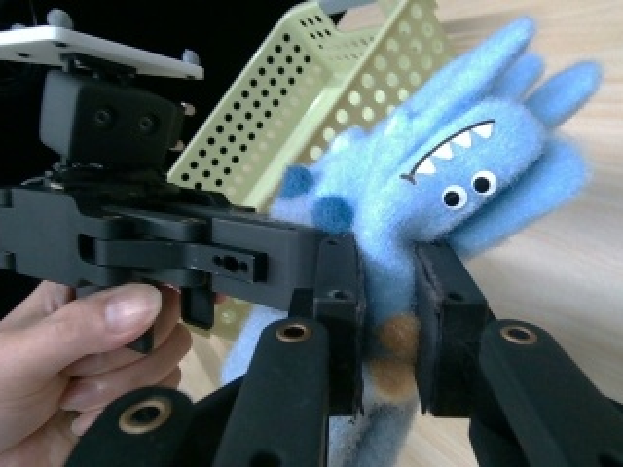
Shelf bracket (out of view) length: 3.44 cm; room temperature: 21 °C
Input: What is the direct line distance between the toy located at (433, 195) and point (207, 267), in m?
Output: 0.074
Input: what is distance of point (201, 267) to the camera
In m, please.
Output: 0.132
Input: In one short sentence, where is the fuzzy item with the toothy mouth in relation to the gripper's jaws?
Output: The fuzzy item is between the gripper's jaws.
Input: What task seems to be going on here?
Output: A gripper is grasping a soft blue item with a cartoon face beside a basket.
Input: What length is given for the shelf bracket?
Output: 3.44 cm
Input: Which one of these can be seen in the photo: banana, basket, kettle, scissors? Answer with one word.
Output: Basket
Input: how far away is the toy located at (433, 195) from the camera in this shot
In m, please.
Output: 0.086
